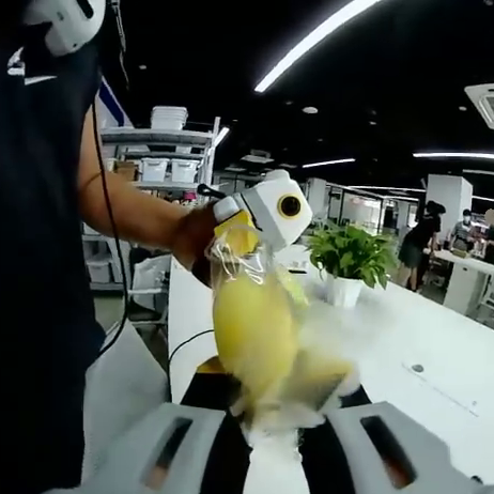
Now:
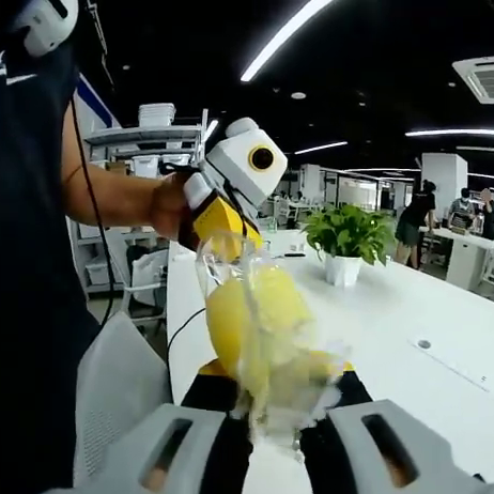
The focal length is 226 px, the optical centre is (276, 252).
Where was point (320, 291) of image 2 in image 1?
[320, 311]
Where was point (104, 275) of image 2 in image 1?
[104, 273]
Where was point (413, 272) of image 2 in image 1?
[412, 295]
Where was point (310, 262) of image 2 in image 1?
[311, 280]
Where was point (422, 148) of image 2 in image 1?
[429, 169]
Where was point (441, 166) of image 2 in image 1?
[446, 188]
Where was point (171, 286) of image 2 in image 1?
[173, 296]
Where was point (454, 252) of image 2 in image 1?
[454, 275]
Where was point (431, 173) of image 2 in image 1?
[436, 194]
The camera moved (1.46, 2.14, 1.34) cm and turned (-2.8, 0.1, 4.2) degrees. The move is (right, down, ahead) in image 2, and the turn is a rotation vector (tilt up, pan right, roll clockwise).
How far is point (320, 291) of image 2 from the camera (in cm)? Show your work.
Match in image 1: (320, 311)
Lens distortion: small
With the camera's turn undone = (320, 311) rotated by (2.8, -0.1, -4.2) degrees = (323, 296)
Parallax in y = 296 − 291 = 5 px, too small to triangulate
Estimated depth ≈ 82.4 cm
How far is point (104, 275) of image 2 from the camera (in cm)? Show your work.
Match in image 1: (104, 273)
Lens distortion: too large to triangulate
Estimated depth ≈ 198.6 cm
